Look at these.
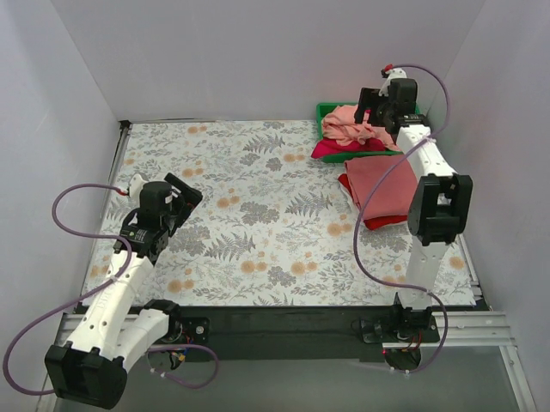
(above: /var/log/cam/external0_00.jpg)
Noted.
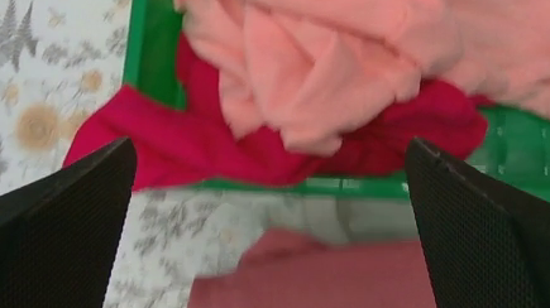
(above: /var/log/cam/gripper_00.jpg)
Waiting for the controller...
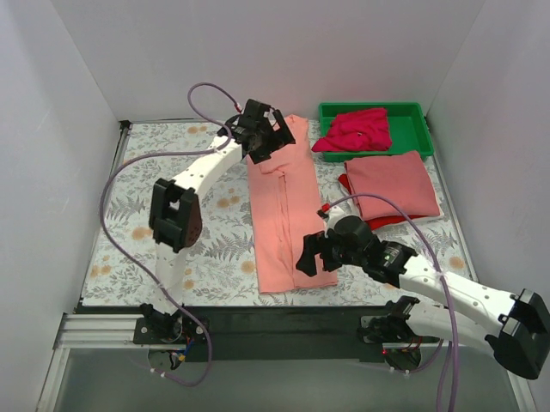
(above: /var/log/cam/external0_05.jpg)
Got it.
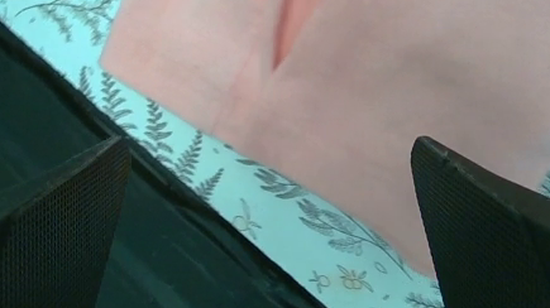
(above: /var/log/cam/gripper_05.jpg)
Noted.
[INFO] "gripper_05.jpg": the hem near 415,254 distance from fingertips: 4.6 inches
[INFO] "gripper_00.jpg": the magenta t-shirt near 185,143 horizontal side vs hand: left
